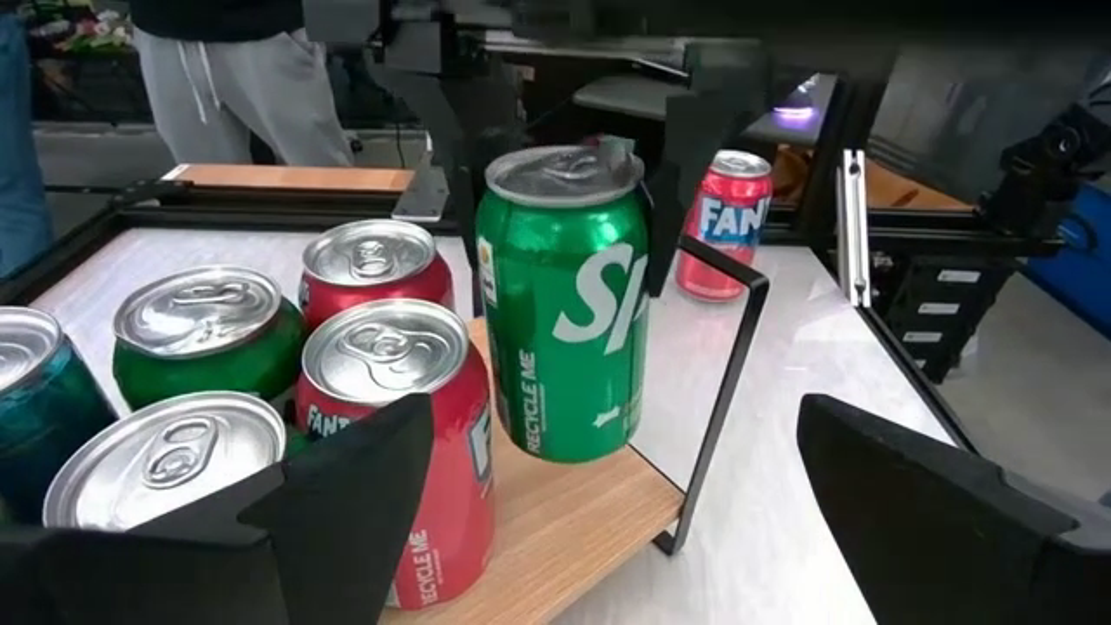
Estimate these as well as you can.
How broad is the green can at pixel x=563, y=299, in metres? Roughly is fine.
About 0.06 metres.
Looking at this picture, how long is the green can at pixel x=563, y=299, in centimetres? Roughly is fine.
About 13 centimetres.
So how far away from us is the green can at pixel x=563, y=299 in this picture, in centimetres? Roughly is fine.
About 19 centimetres.
